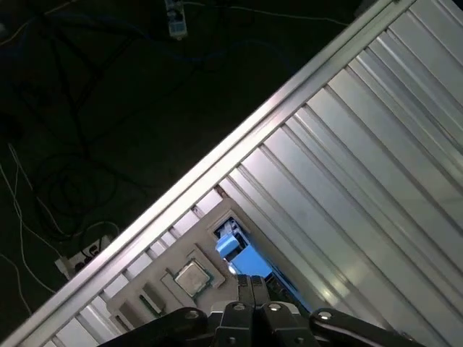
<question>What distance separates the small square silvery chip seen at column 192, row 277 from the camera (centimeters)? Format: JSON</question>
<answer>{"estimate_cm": 34.4}</answer>
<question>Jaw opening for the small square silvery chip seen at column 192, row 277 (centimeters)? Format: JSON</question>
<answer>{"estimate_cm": 3.5}</answer>
